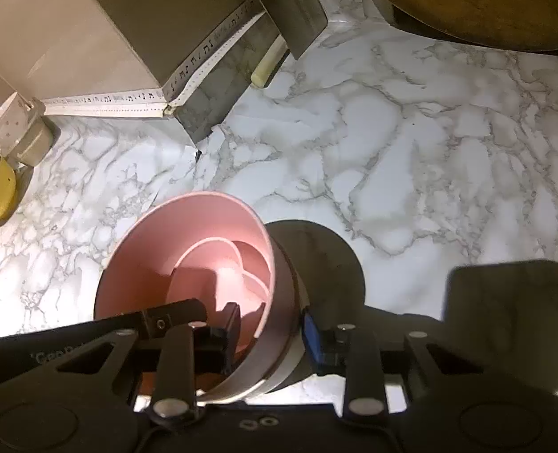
I'd like the distance from the camera to the spot at pixel 37,299. Report lengths in cm.
Answer:
roughly 31.6 cm
closest to cam between the spot at pixel 337,185 and the smaller pink heart dish seen at 228,270?
Answer:
the smaller pink heart dish seen at 228,270
Which of the spot at pixel 421,9 and the spot at pixel 120,427 is at the greater distance from the camera?
Answer:
the spot at pixel 421,9
What is the depth value of the spot at pixel 217,225 in cm?
Answer:
roughly 17.5 cm
